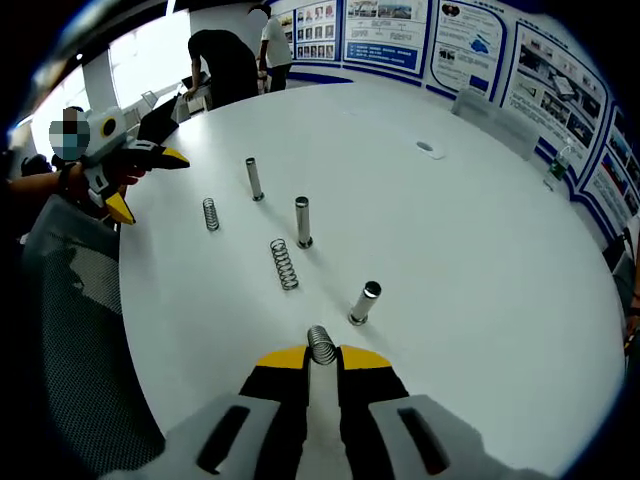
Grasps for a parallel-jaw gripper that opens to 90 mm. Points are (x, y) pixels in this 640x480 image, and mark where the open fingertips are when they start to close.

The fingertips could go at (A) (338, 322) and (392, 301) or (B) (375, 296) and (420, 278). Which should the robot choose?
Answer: A

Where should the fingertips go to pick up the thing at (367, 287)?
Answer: [[361, 287], [371, 327]]

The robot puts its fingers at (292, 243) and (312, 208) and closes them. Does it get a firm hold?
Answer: Yes

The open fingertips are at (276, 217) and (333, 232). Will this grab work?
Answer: Yes

